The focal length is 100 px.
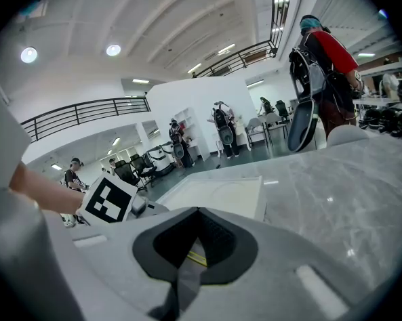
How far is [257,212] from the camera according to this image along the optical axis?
14.9 cm

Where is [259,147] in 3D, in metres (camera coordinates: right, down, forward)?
(1.591, -0.355, 2.560)

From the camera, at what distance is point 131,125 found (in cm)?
355.4

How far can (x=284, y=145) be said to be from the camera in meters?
2.02

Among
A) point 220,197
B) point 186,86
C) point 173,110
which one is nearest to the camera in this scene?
point 220,197

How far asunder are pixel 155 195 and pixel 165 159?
1634mm

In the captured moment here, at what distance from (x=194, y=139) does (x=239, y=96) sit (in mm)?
2054

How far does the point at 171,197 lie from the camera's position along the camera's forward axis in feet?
0.95

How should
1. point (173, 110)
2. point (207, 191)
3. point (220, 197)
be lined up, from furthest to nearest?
point (173, 110), point (207, 191), point (220, 197)

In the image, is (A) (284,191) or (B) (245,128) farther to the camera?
(B) (245,128)

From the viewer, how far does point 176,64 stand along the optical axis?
206.22 inches

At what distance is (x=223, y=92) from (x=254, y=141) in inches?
69.60

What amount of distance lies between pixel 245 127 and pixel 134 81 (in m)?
6.67

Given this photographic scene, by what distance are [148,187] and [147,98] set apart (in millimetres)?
3971

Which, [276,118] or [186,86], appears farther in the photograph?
[186,86]

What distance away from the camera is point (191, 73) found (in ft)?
19.69

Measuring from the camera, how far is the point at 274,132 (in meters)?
3.12

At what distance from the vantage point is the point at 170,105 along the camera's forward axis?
3.57 metres

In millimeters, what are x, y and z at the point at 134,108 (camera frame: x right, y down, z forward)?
(-2861, -2224, 3646)

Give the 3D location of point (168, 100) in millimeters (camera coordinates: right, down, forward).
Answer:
(-1266, -2334, 3527)

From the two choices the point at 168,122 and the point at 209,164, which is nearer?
the point at 209,164

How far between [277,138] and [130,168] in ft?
14.76

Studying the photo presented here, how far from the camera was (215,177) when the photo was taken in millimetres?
499
